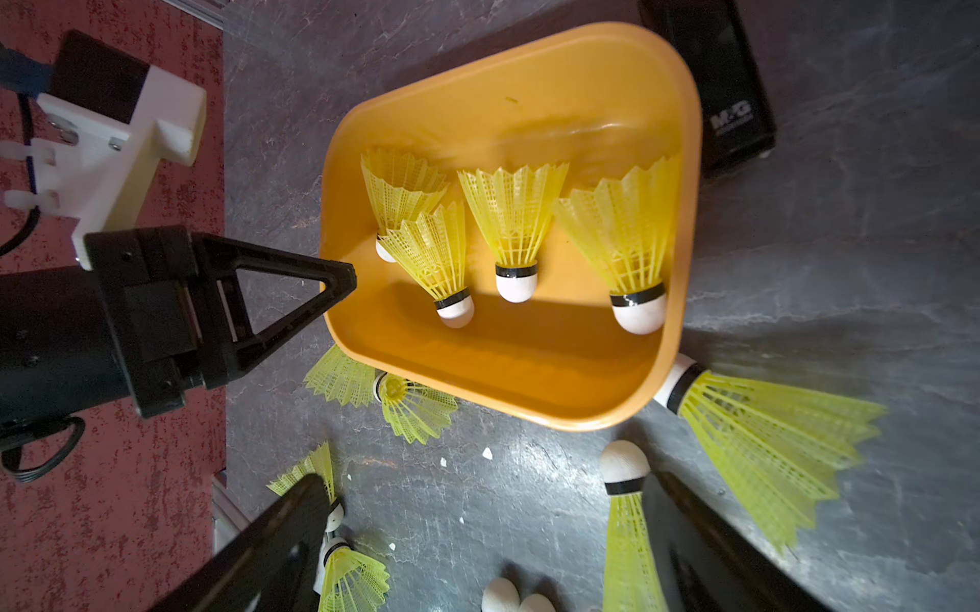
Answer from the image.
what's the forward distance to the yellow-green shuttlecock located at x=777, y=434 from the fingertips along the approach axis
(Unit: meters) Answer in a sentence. Along the tool axis, the yellow-green shuttlecock located at x=777, y=434 sits beyond the tool tip by 0.032 m.
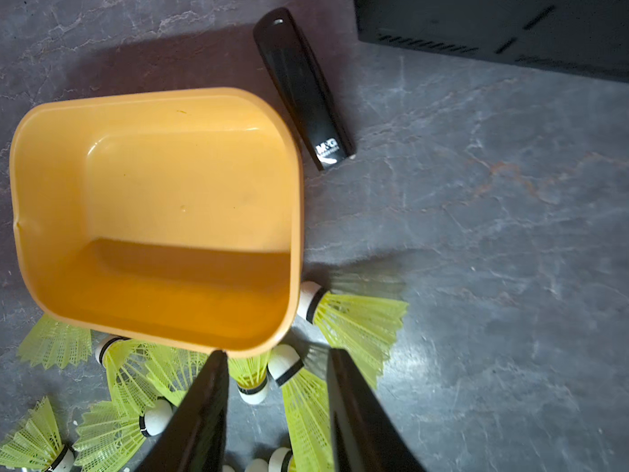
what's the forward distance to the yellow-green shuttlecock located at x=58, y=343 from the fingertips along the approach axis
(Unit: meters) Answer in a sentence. Along the tool axis, the yellow-green shuttlecock located at x=58, y=343 sits beyond the tool tip by 0.135 m.
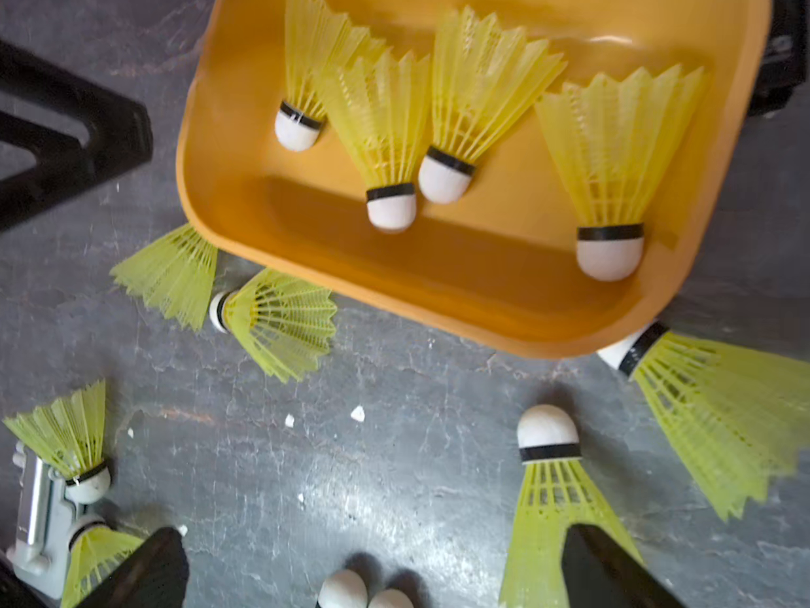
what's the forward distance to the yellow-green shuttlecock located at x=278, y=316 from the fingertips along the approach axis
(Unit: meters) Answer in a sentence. Along the tool axis, the yellow-green shuttlecock located at x=278, y=316 sits beyond the tool tip by 0.189 m.
